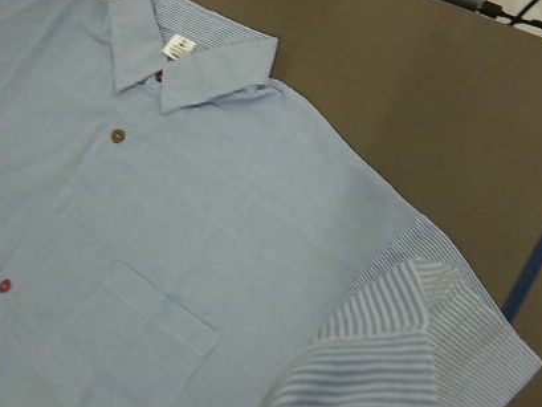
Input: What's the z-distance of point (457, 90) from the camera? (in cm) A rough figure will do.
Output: 52 centimetres
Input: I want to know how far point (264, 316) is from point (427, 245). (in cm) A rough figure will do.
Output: 14 centimetres
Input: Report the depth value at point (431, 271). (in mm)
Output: 234 millimetres
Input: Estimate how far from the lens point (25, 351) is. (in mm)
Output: 512 millimetres
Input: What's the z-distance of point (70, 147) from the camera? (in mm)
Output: 566 millimetres
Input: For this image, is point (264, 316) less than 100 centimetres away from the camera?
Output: Yes
